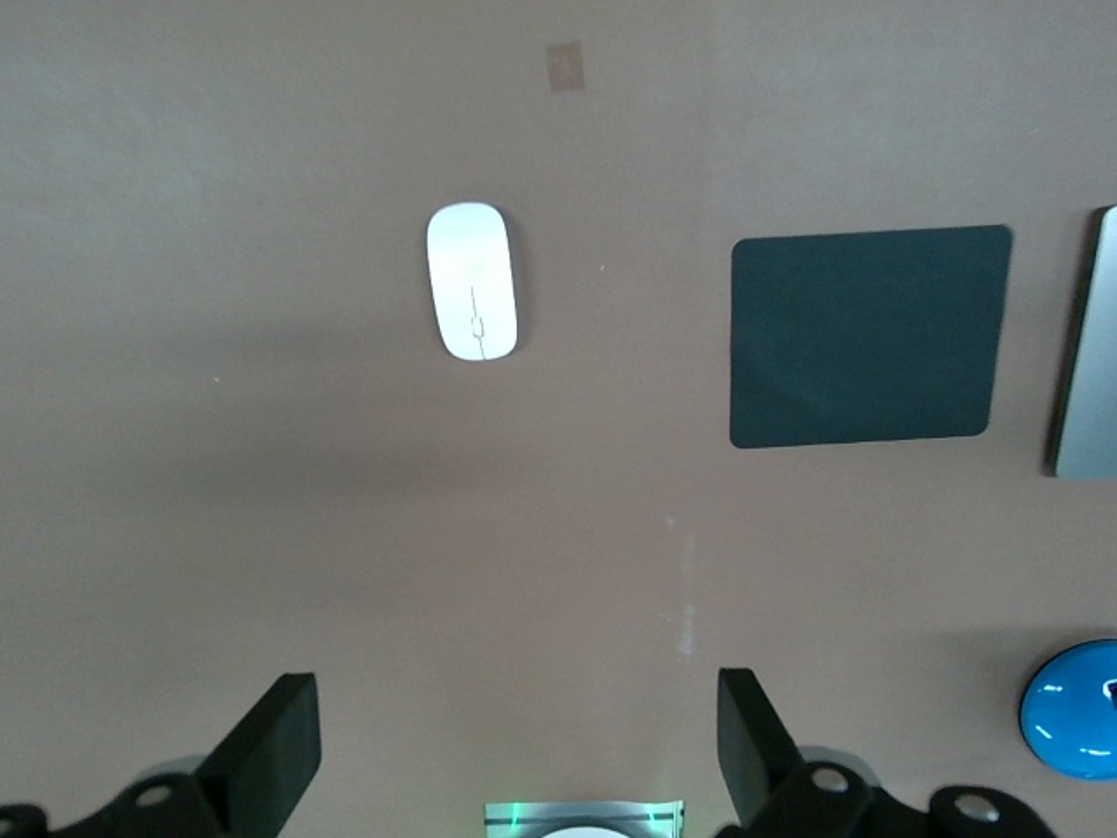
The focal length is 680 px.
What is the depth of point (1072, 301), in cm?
50.3
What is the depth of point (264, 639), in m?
0.595
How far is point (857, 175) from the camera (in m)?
0.475
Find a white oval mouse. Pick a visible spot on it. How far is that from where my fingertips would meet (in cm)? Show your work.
Where the fingertips would meet: pixel (521, 682), depth ≈ 16.4 cm
White oval mouse: pixel (466, 234), depth ≈ 48.3 cm
Forward = object depth - fingertip depth = 48.3 - 16.4 = 31.9 cm
Right of the fingertips ≈ -5.9 cm
Down from the fingertips ≈ -19.9 cm
Distance = √(forward² + right² + down²) = √(31.9² + (-5.9)² + (-19.9)²) = 38.1 cm
